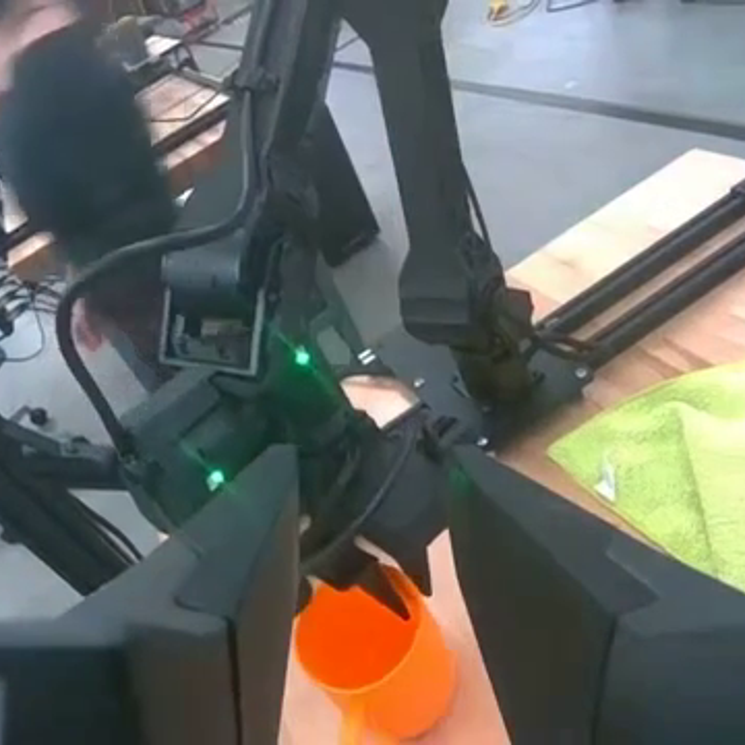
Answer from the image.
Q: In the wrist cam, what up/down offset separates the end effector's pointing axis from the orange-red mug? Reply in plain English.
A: Just 27.0 cm down.
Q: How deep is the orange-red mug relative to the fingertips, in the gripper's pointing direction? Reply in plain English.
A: Estimated 25.7 cm.
